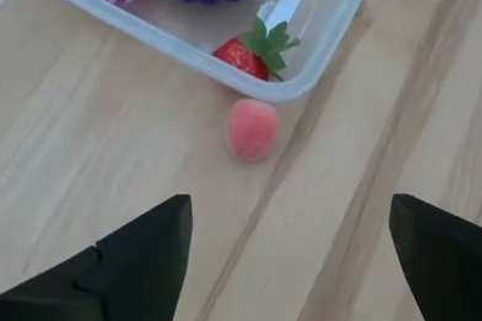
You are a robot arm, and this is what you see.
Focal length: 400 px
If the gripper's fingertips can travel only 7 inches, is the pink ball out of reach? True or false?
false
Looking from the strawberry seen at x=244, y=53 in the image, is the pink ball up or down?
down
Which sideways direction is toward the strawberry seen at x=244, y=53 for the gripper, left or right?
left
